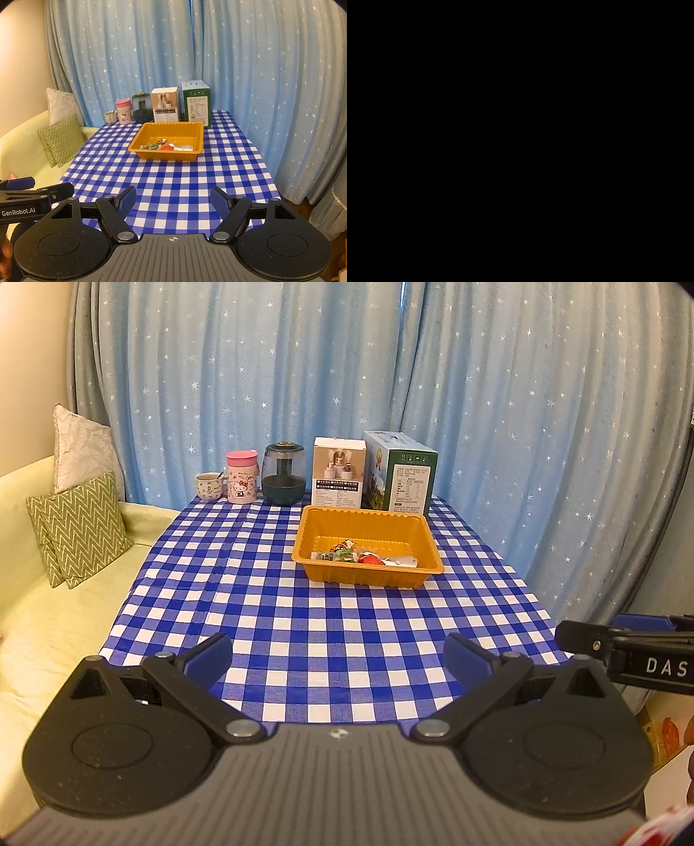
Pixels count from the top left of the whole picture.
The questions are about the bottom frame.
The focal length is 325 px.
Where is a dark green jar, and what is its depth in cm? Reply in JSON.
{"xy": [283, 476], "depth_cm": 88.0}
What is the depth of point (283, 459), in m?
0.847
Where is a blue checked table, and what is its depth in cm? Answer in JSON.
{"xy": [304, 630], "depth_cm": 49.8}
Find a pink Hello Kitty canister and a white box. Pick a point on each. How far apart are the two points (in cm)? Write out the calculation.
Pink Hello Kitty canister: at (241, 477), depth ≈ 85.3 cm
White box: at (338, 473), depth ≈ 81.9 cm
Difference in the image plane ≈ 26.8 cm
Depth difference = 85.3 - 81.9 = 3.4 cm
Total distance = √(difference in the image plane² + depth difference²) = √(26.8² + 3.4²) = 27.0 cm
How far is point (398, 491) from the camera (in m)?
0.769
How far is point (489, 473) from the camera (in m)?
1.024
